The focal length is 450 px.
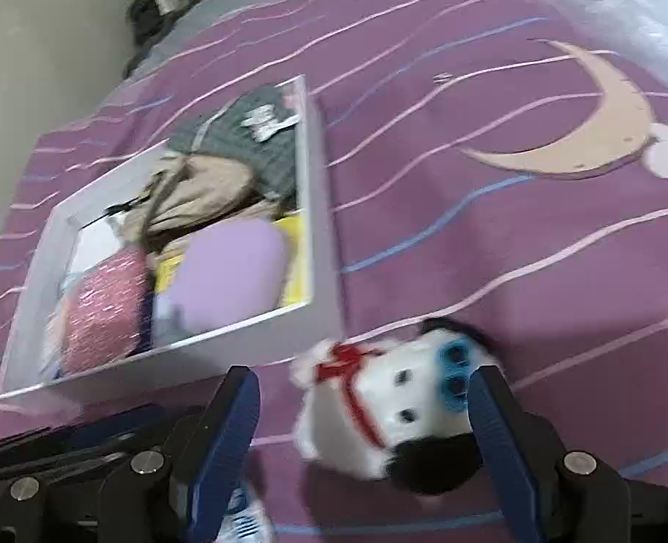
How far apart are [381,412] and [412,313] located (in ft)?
0.190

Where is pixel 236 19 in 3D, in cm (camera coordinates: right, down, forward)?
(-10.0, -24.8, 38.5)

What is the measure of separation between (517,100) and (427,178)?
0.065m

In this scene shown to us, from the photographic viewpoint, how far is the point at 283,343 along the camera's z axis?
19.8cm

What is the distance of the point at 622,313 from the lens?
0.427 feet

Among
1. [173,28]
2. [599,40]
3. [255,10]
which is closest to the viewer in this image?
[599,40]

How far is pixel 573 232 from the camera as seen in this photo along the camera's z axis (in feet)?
0.522

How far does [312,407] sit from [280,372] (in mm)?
49

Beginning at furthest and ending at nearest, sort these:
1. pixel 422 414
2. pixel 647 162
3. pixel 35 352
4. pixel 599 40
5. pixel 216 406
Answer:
1. pixel 35 352
2. pixel 599 40
3. pixel 647 162
4. pixel 422 414
5. pixel 216 406

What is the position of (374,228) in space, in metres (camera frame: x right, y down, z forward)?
(0.021, -0.022, 0.229)

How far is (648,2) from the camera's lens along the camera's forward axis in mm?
223

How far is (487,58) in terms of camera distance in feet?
0.756

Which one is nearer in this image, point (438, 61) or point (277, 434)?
point (277, 434)

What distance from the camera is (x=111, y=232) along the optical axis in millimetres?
351

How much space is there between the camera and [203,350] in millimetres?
200

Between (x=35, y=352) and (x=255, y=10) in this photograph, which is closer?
(x=35, y=352)

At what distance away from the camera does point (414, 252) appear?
0.205 meters

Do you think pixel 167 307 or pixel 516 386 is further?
pixel 167 307

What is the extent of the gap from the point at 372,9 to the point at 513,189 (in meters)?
0.223

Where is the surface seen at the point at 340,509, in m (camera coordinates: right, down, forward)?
(0.001, 0.092, 0.155)

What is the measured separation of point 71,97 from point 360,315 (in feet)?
2.391

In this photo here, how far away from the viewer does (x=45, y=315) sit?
0.314 m

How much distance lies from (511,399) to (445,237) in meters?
0.112
